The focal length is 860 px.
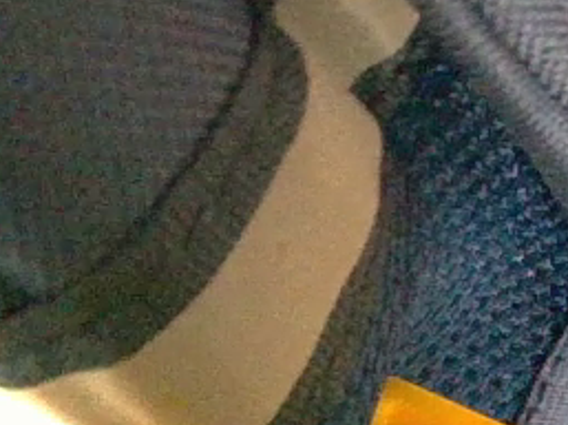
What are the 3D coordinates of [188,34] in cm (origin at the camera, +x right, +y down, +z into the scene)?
(-0.6, -1.1, 5.5)

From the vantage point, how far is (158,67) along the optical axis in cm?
5.3

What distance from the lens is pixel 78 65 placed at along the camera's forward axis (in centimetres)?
5.0

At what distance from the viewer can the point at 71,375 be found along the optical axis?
5.7 centimetres

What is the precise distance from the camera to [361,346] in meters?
0.070

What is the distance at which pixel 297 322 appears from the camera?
0.213 feet

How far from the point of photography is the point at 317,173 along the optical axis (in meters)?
0.064

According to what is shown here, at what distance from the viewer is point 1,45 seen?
0.048 m

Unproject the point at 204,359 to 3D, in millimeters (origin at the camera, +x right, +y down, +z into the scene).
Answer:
(-5, 10, 61)

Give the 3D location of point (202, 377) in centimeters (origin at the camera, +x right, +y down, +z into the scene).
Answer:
(-0.6, 1.1, 6.2)

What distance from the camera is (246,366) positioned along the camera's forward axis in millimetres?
64

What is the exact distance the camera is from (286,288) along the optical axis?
0.064 meters
